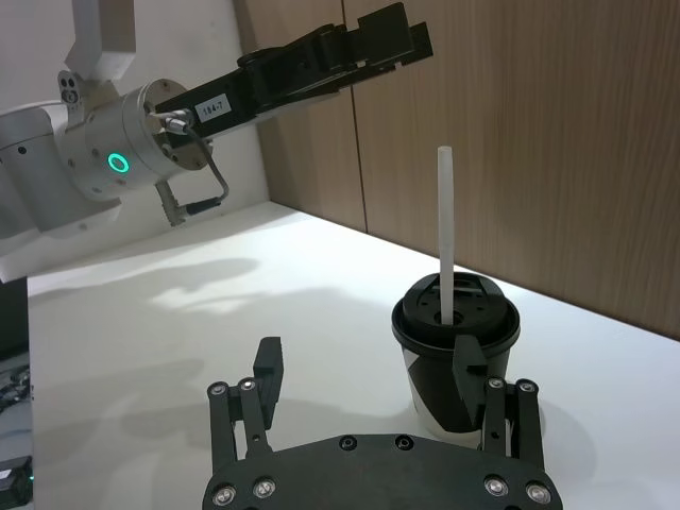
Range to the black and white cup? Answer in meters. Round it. 0.26 metres
